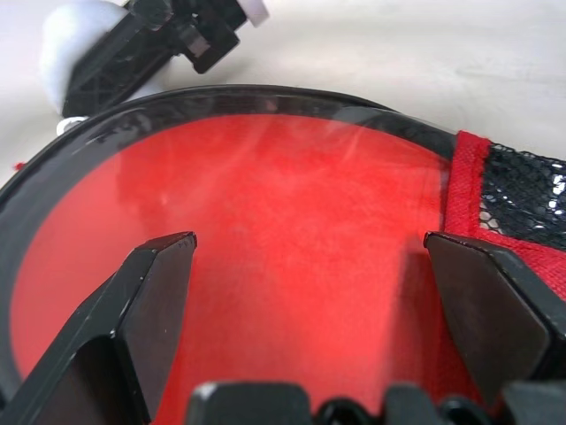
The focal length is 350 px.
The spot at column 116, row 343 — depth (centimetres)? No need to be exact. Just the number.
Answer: 6
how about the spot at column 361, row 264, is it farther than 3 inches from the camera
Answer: yep
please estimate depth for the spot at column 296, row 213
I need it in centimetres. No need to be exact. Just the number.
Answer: 12
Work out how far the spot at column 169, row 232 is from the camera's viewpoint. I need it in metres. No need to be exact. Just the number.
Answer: 0.12
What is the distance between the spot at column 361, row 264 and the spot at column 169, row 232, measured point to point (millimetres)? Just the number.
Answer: 66
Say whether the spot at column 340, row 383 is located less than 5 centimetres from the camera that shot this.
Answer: nope
